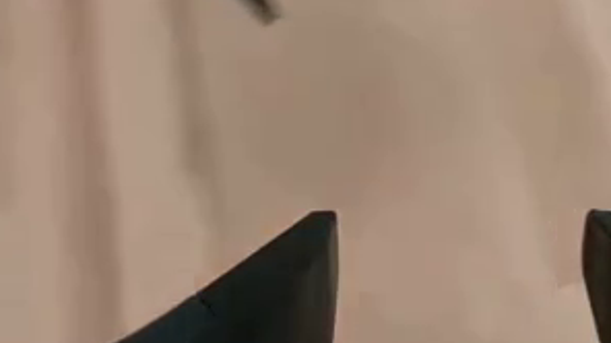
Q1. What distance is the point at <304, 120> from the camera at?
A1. 320 millimeters

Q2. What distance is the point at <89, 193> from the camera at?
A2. 330 millimeters

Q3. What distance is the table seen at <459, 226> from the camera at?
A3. 292 millimeters

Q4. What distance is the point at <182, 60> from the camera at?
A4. 342 millimeters

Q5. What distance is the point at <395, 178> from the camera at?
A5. 304 millimeters

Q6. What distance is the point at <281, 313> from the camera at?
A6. 75 millimeters

